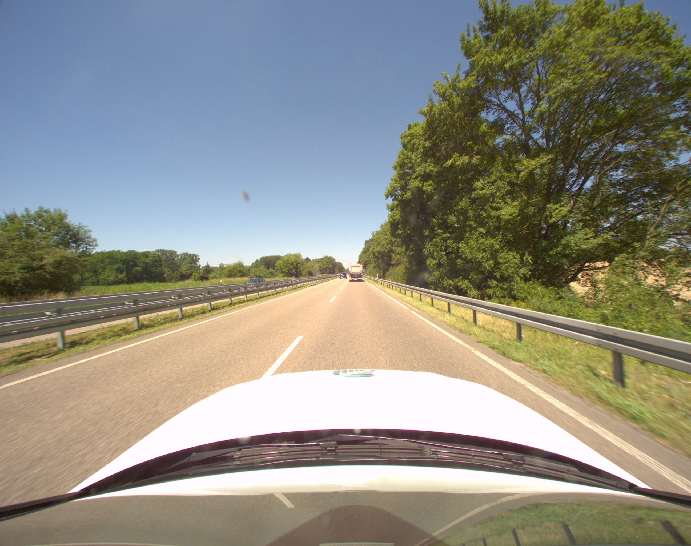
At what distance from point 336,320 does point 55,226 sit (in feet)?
104

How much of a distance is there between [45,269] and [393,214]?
31101 mm

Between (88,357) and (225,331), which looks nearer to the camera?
(88,357)

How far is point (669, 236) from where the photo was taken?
1133 centimetres

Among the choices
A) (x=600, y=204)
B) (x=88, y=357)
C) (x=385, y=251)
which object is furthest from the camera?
(x=385, y=251)

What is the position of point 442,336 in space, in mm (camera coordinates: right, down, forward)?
(2241, 1544, 6264)

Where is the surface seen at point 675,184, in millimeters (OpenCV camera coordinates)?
(13421, -3519, 10657)

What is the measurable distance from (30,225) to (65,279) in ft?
16.8

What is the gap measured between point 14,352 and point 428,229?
859 inches

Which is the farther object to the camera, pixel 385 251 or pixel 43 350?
pixel 385 251

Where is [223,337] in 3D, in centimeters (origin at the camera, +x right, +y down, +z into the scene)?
(-319, 163, 651)

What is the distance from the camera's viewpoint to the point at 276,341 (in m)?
6.00

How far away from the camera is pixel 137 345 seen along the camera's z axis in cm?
592

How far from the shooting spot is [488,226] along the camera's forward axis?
11.9 meters

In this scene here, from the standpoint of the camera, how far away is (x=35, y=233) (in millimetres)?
21407

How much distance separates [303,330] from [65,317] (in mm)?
5205

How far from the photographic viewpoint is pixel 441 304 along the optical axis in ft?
39.9

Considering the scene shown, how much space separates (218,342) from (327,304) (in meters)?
7.43

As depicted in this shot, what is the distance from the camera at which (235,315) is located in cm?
1002

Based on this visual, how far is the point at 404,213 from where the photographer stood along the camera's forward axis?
22574 mm

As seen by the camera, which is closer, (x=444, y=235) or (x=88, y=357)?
(x=88, y=357)

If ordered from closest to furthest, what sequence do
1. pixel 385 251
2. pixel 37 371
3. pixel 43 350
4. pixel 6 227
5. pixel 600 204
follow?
pixel 37 371 < pixel 43 350 < pixel 600 204 < pixel 6 227 < pixel 385 251

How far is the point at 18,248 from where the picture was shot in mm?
19173
